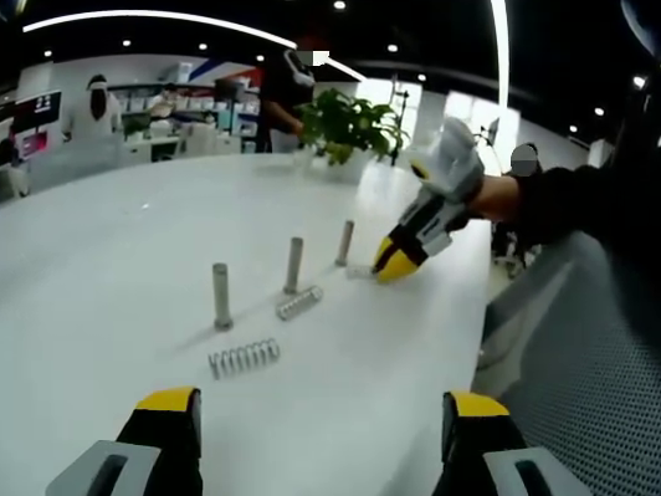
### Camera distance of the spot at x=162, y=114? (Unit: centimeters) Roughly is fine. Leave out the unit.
339

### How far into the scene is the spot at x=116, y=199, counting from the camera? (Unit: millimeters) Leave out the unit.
447

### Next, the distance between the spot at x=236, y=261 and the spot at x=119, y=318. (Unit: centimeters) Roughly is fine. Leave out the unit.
16

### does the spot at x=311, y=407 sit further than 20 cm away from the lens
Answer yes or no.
no

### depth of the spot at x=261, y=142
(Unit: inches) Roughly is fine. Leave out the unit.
60

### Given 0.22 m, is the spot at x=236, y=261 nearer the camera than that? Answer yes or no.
no

